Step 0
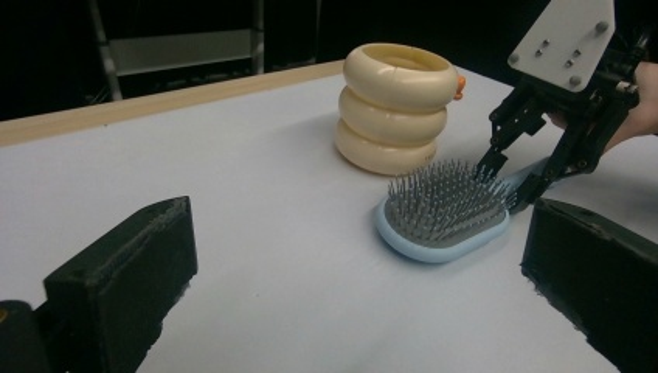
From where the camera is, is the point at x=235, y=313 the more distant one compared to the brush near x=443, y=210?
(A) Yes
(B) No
B
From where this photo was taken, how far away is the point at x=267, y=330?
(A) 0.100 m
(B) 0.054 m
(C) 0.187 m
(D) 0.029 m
C
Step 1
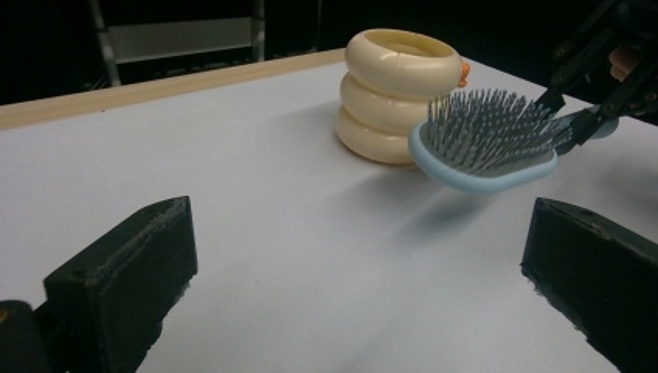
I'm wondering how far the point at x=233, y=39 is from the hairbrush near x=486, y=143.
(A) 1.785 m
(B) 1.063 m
A
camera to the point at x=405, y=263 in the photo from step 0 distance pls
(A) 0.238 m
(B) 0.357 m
A
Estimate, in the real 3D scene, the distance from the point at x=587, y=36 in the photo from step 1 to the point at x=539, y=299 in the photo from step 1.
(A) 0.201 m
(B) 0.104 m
A
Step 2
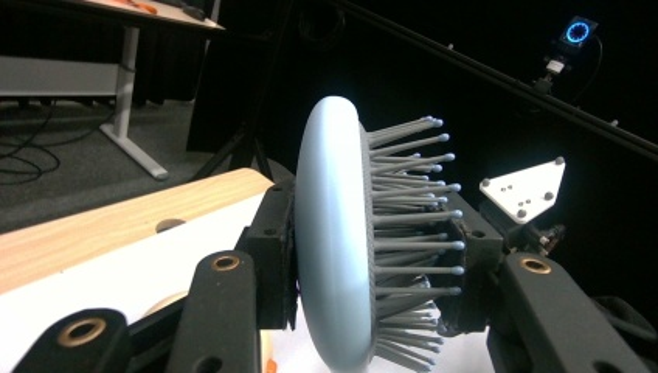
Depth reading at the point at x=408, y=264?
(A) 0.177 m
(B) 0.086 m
B
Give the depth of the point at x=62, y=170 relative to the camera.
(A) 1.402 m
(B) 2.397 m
A
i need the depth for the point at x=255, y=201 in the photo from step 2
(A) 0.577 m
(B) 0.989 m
A
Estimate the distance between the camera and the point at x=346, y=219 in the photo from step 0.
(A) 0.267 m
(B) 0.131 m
A
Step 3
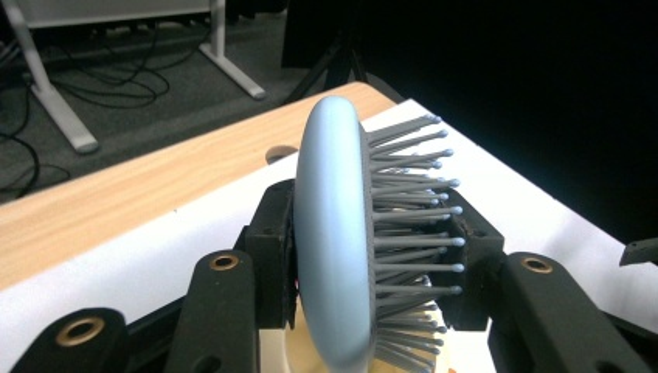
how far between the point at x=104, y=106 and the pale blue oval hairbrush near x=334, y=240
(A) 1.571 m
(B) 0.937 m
A
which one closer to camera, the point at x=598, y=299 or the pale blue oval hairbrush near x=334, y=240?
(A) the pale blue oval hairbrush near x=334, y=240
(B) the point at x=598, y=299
A
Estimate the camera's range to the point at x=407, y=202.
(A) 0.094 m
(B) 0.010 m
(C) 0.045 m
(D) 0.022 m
A
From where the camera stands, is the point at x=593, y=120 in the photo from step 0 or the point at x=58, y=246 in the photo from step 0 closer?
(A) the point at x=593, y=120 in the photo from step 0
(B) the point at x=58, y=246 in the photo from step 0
B
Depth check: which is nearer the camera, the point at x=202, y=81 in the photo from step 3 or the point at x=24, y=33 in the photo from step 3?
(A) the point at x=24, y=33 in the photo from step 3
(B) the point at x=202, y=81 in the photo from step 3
A
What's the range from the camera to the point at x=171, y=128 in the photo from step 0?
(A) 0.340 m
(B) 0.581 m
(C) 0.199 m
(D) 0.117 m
A
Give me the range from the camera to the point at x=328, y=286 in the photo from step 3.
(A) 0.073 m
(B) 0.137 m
A
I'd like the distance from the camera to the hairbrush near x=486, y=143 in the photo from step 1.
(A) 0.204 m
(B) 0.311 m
A
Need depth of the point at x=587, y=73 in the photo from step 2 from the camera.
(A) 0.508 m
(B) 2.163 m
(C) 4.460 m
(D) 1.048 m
D
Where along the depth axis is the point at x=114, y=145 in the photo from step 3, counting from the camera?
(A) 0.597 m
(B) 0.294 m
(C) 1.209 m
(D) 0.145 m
C
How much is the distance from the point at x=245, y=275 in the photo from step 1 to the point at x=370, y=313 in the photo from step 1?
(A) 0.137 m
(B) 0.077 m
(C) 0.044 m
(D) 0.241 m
B
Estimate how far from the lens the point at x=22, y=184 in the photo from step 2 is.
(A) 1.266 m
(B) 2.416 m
A
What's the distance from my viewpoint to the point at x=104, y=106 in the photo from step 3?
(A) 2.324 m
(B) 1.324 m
B
